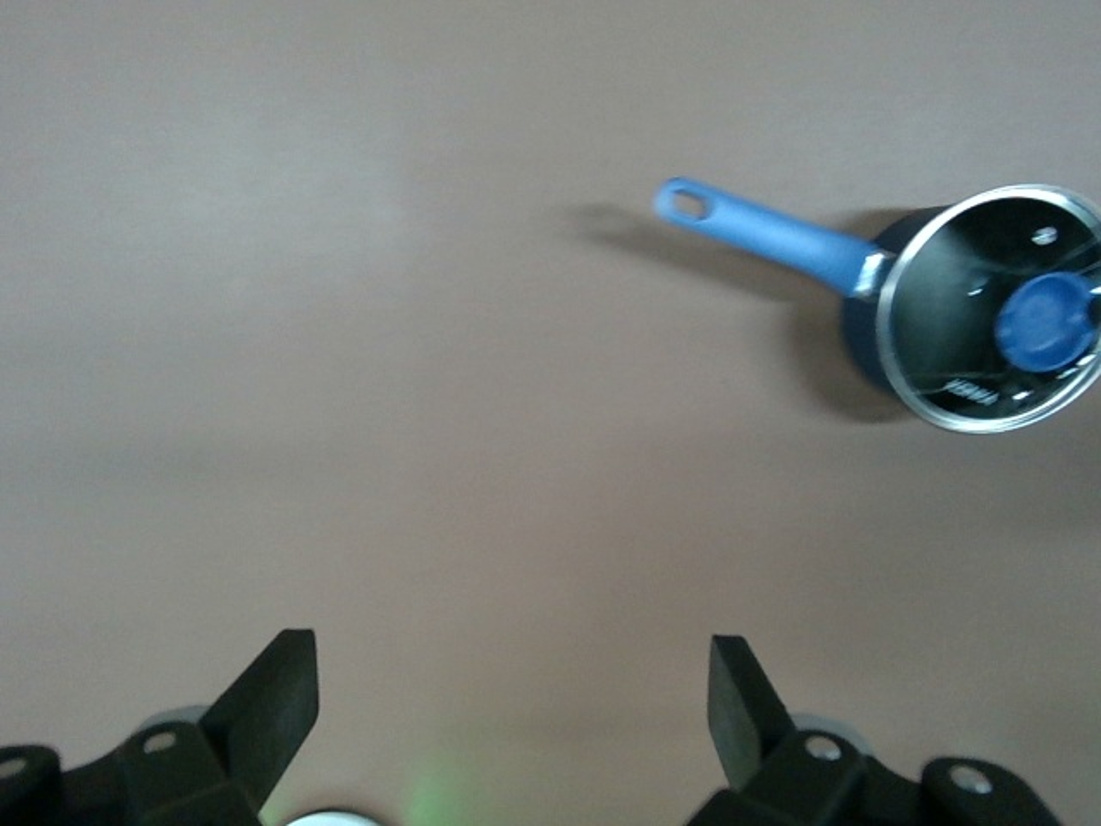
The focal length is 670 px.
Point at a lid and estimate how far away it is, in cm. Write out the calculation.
Position in the image: (988, 319)
Edge pixels: (989, 193), (989, 431)
Size in pixels = 431 - 193 = 238 px
Real size ~ 16.6 cm
Depth = focal length * real size / size in pixels = 670 * 16.6 / 238 = 46.7 cm
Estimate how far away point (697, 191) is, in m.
0.434
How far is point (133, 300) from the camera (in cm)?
54.8
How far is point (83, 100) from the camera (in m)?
0.510
